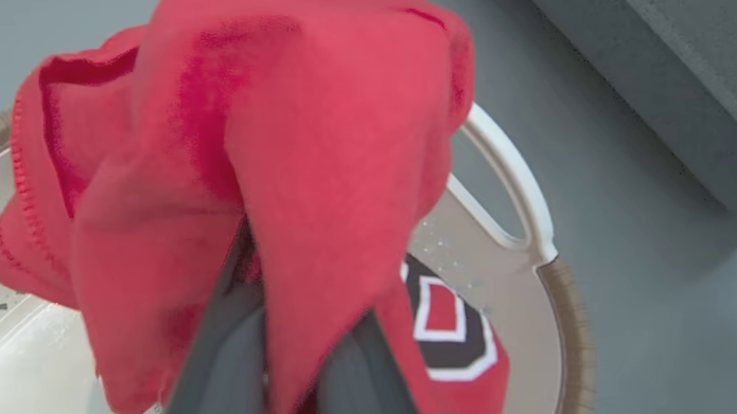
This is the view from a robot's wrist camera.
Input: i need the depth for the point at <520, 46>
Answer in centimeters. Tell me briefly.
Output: Depth: 44.9 cm.
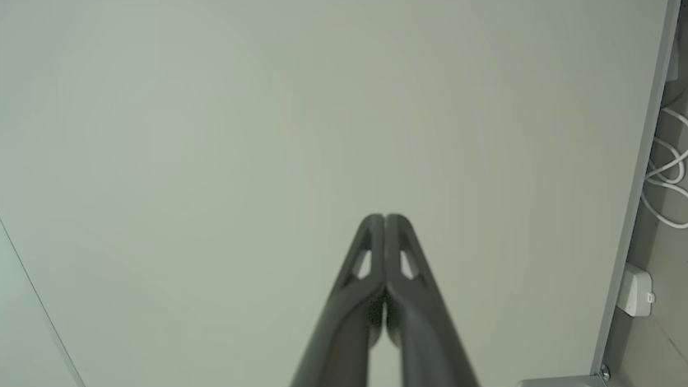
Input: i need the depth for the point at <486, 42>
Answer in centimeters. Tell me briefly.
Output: Depth: 57.7 cm.
